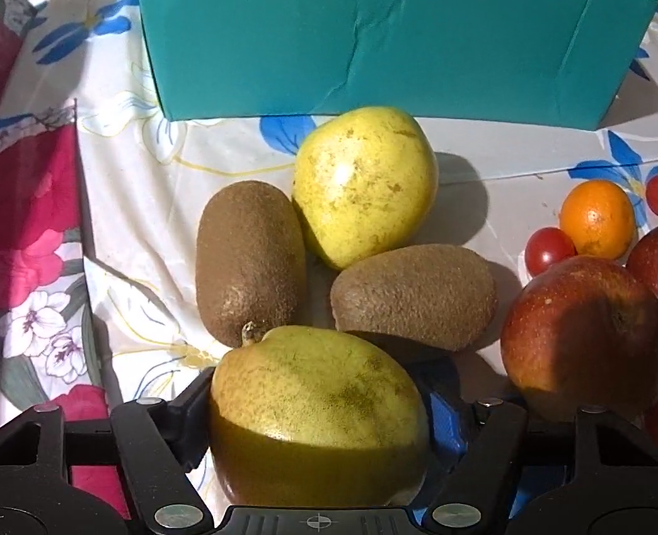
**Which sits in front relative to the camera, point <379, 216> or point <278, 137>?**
point <379, 216>

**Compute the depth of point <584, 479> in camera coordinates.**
around 2.6 in

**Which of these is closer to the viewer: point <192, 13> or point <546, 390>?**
point <546, 390>

